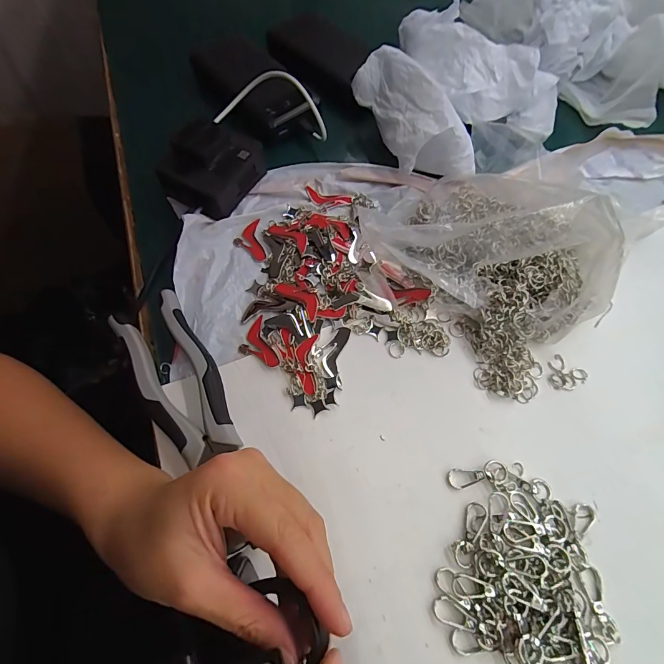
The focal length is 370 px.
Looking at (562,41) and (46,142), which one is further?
(46,142)

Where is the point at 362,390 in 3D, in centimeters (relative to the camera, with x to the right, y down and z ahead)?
(2.4, 4.5, 28.5)

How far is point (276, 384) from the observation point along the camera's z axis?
28.5cm

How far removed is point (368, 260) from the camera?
0.32 meters

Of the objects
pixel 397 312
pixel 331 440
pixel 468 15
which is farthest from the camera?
pixel 468 15

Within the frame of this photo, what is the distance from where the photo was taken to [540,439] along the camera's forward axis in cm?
27.2

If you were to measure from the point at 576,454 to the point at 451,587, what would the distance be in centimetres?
12.9

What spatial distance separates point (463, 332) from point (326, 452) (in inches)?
5.76

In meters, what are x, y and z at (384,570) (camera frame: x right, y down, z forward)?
(0.033, 0.152, 0.238)

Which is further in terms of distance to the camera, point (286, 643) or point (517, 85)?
point (517, 85)

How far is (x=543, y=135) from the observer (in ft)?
1.24

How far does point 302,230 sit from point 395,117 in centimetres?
13.6

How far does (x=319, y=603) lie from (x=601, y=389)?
0.26 m

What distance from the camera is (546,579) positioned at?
9.07 inches

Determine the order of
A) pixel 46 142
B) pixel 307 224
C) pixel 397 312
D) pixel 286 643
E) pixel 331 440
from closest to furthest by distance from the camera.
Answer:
pixel 286 643 < pixel 331 440 < pixel 397 312 < pixel 307 224 < pixel 46 142

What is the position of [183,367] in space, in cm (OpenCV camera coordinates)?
(-11.6, 2.8, 28.9)

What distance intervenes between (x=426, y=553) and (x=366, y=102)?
39.5cm

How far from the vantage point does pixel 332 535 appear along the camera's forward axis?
0.25 metres

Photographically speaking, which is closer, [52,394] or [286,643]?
[286,643]

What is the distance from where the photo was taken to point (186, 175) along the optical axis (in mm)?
334

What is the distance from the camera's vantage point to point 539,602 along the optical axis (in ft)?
0.71

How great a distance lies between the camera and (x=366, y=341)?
0.987ft

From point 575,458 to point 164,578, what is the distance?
0.27 m
